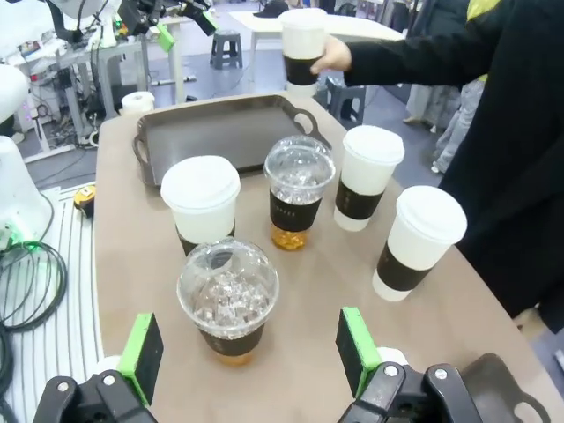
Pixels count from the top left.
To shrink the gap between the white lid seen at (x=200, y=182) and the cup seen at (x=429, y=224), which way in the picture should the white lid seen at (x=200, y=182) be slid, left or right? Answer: Right
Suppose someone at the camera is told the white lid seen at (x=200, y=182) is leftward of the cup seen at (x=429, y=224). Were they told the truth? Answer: Yes
